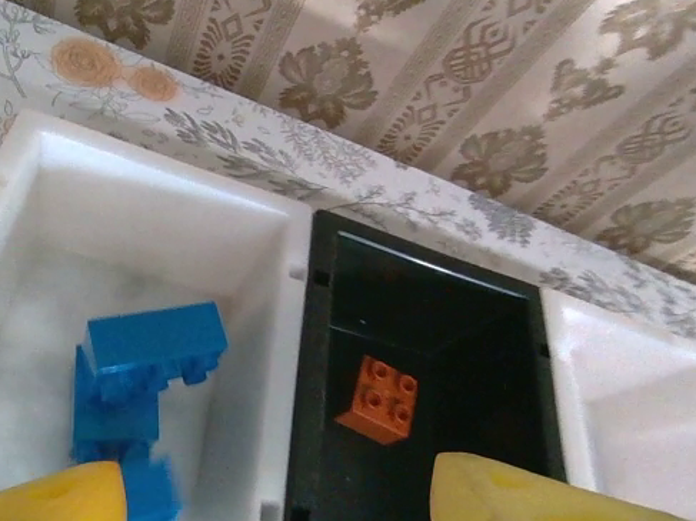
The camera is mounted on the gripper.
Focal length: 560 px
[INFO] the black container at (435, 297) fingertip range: 19.1 cm
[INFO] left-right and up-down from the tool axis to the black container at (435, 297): right by 7.7 cm / down by 5.1 cm
